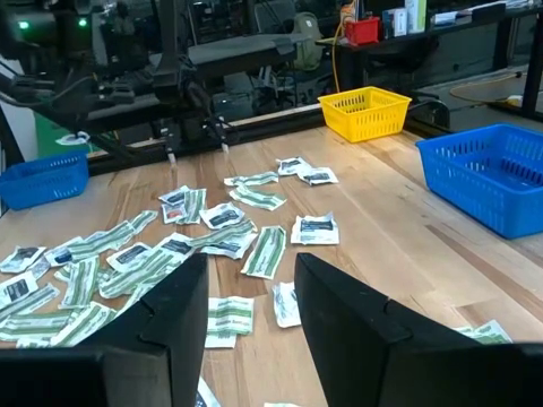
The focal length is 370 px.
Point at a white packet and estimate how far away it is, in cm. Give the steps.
Pixel: (313, 227)
Edges: (293, 228), (337, 228)
Span in the image = 337 - 293 = 44 px
Real span ≈ 4.8 cm
Depth = focal length × real span / span in the image = 370 × 4.8 / 44 = 40.4 cm
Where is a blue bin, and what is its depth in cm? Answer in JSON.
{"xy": [500, 169], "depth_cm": 42.9}
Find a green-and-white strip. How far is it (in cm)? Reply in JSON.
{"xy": [264, 259], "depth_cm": 37.9}
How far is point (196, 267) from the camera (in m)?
0.093
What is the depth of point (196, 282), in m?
0.083
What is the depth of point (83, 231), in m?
0.518
